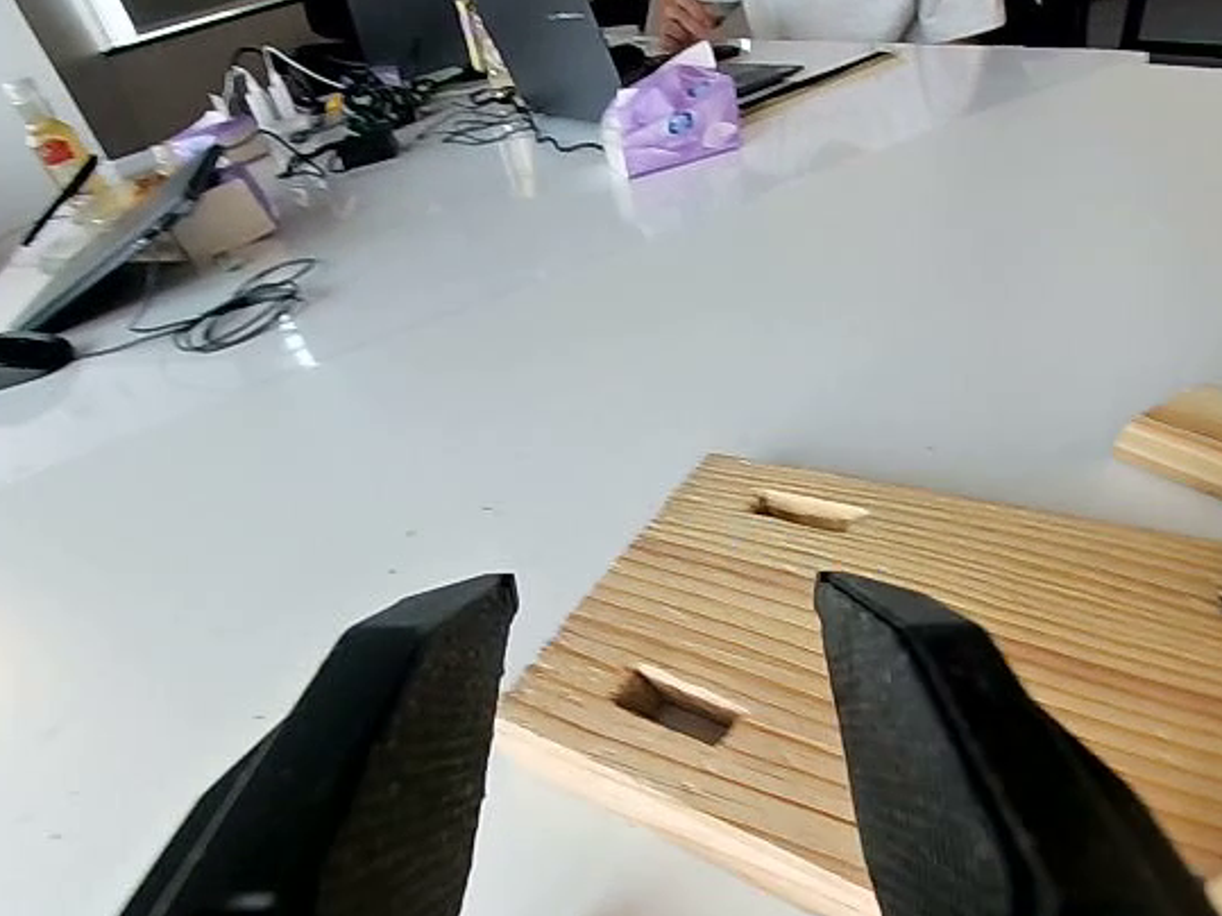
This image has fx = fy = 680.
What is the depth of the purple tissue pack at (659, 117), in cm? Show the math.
Actual size ≈ 12.8 cm
Edge pixels: (601, 134), (736, 97)
Size in the image = √((736 − 601)² + (134 − 97)²) = 140 px
Depth = focal length × actual size / size in the image = 680 × 12.8 / 140 = 62.2 cm
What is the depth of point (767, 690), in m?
0.189
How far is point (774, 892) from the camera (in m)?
0.171
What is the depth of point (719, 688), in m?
0.192
